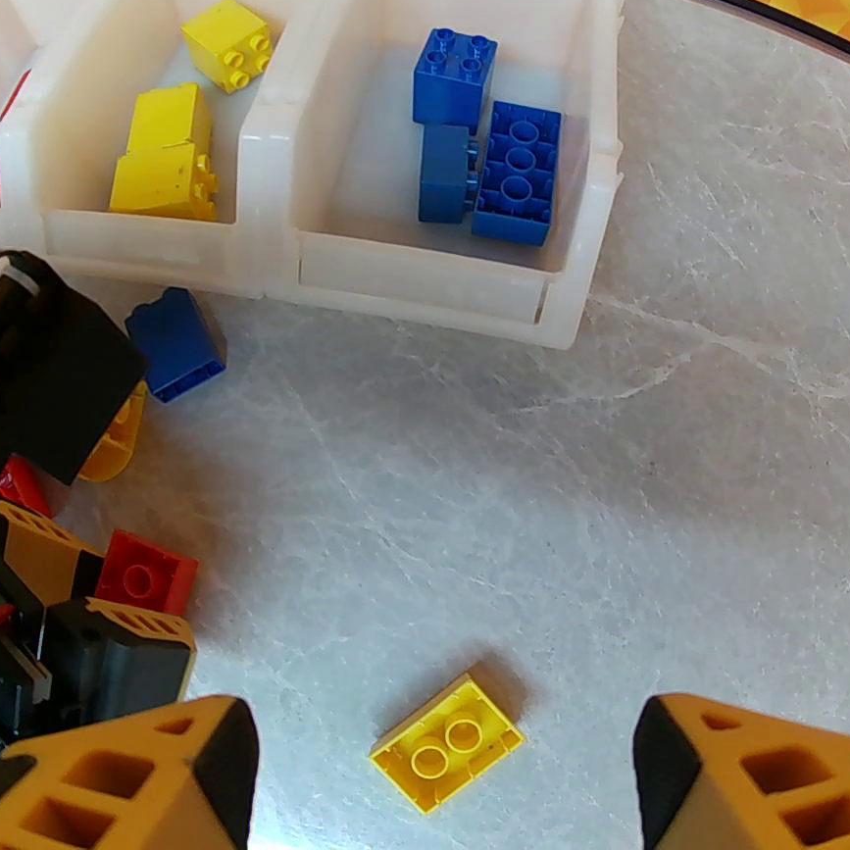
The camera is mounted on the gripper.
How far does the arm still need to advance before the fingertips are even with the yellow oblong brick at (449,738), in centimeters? 7.0
